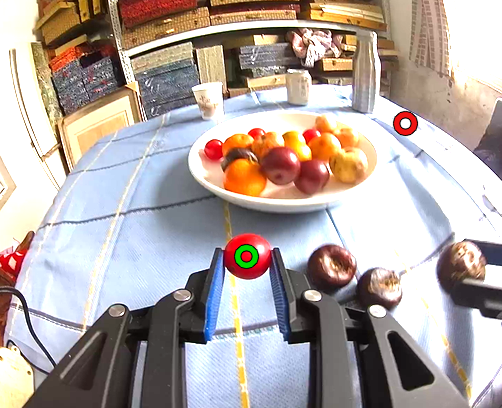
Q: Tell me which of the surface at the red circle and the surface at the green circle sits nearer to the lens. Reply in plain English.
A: The surface at the green circle is in front.
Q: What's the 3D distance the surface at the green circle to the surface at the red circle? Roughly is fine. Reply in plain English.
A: They're about 51 centimeters apart.
